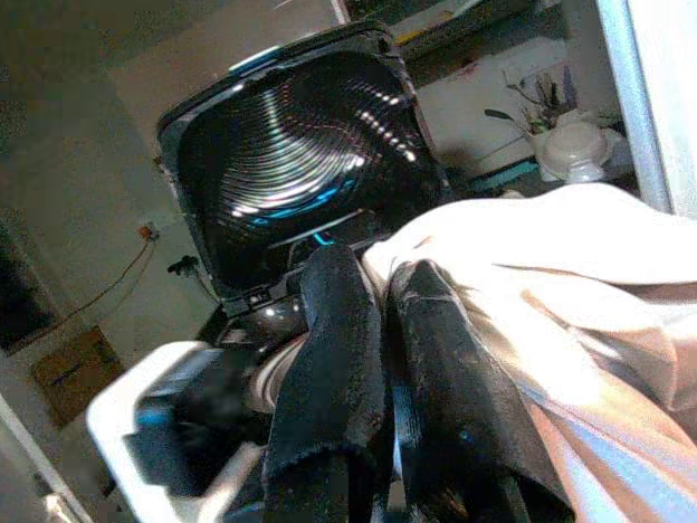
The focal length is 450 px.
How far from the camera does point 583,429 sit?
0.257ft

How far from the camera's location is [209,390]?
0.446 feet

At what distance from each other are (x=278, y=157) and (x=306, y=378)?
0.706m

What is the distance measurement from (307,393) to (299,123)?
0.712 m

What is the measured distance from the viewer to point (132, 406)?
0.417 feet

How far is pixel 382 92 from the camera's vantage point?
714mm

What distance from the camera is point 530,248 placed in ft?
0.330

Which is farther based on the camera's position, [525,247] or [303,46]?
[303,46]

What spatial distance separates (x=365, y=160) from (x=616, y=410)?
68.9 centimetres

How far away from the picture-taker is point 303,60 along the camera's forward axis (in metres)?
0.703

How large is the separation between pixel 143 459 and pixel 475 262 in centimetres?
10.3

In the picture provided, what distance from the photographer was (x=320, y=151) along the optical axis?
0.733 meters

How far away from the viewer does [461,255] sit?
3.95 inches

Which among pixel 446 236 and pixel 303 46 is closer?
pixel 446 236

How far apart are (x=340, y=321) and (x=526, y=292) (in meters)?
0.048

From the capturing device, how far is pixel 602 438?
0.077m

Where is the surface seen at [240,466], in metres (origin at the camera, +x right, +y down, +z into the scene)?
(-0.035, 0.067, 0.149)

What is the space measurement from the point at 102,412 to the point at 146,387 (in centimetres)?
1.3

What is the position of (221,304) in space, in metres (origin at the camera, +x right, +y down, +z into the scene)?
(-0.224, 0.076, 0.802)

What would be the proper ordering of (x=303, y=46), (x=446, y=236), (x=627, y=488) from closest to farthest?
(x=627, y=488)
(x=446, y=236)
(x=303, y=46)

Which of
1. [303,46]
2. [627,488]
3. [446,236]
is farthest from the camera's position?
[303,46]

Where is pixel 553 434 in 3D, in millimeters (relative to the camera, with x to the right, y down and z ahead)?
(36, 30, 80)

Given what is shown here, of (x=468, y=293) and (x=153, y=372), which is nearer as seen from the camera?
(x=468, y=293)
